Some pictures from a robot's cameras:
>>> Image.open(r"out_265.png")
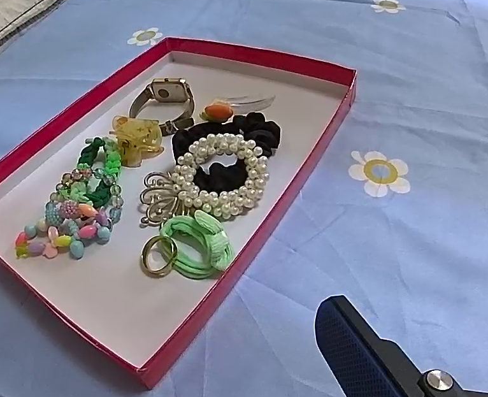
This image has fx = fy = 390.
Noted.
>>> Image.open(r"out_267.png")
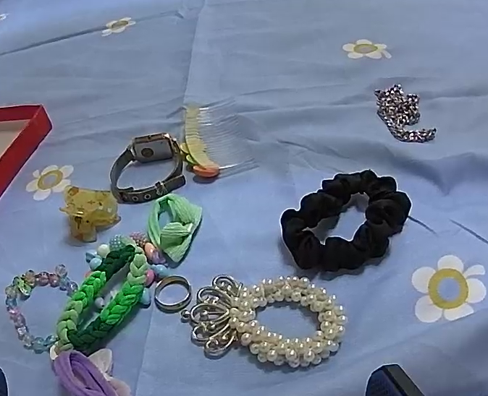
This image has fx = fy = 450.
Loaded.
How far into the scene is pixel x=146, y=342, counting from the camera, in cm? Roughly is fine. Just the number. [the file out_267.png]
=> 24
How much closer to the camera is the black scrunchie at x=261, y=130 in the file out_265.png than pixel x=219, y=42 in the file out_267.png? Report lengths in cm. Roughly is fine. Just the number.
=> 20
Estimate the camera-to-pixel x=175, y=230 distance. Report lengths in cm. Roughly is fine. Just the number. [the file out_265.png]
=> 24
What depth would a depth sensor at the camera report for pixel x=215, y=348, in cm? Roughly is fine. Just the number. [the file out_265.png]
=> 19
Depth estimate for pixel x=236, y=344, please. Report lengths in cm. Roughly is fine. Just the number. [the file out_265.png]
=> 20
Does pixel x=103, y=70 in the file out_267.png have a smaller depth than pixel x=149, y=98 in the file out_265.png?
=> no
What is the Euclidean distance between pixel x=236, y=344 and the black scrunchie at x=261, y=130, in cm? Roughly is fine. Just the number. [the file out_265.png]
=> 16
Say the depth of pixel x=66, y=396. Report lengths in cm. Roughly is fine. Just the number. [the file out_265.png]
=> 17
